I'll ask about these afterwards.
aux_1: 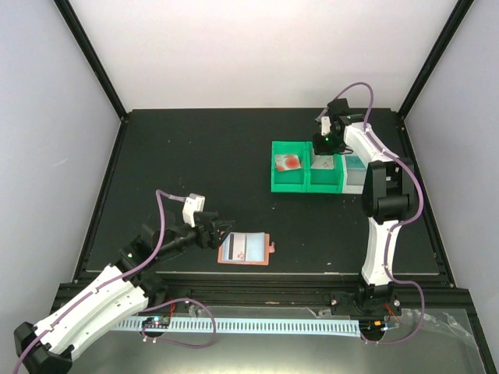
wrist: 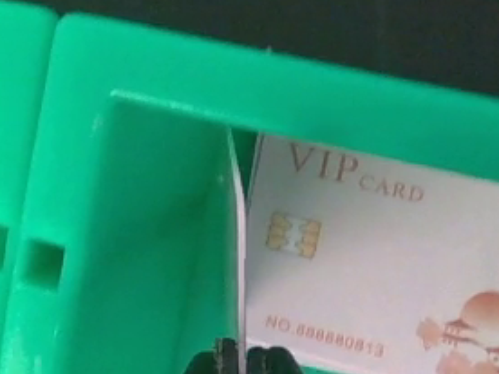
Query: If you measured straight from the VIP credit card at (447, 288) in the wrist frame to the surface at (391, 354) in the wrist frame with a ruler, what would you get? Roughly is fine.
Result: Around 2 cm, point to point.
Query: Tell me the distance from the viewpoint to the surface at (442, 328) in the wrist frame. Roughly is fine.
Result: Around 17 cm.
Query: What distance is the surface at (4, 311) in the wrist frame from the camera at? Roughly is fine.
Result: Somewhere near 10 cm.
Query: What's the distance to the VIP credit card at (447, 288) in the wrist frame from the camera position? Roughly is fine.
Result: Maybe 16 cm.
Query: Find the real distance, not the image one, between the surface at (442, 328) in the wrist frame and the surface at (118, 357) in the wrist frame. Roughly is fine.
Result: It's about 8 cm.
